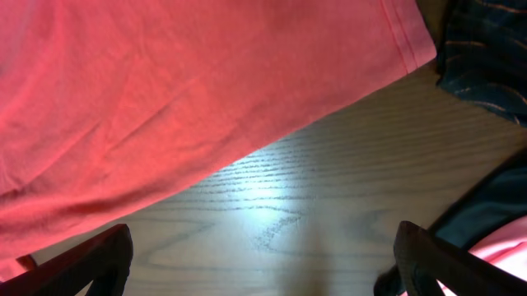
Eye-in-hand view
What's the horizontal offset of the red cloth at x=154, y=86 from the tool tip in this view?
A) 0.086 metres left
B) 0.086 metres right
A
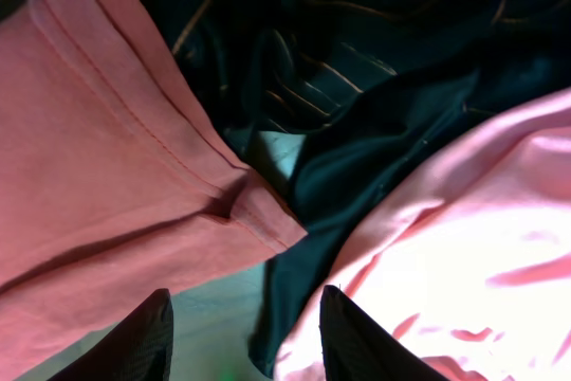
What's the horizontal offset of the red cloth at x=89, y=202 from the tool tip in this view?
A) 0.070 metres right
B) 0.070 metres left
B
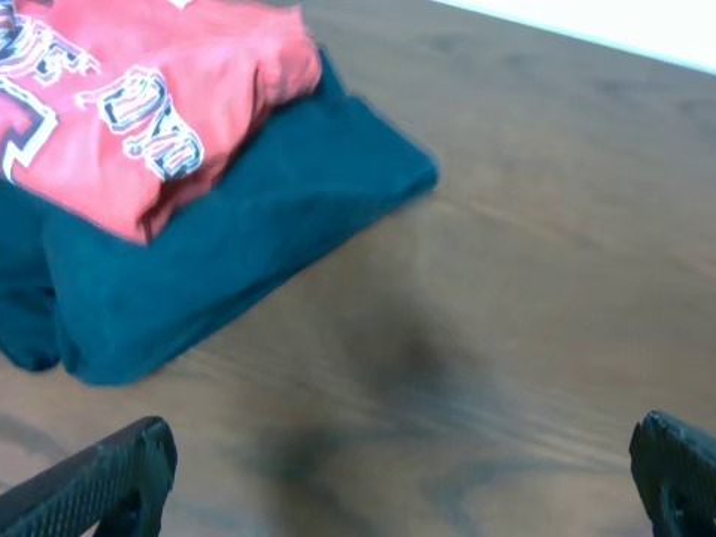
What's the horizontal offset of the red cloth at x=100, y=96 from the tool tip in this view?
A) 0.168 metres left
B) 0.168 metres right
A
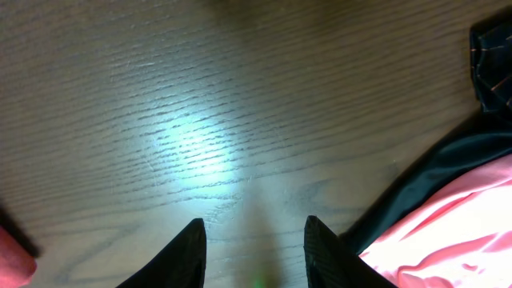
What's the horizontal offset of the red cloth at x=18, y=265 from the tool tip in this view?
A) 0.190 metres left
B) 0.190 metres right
A
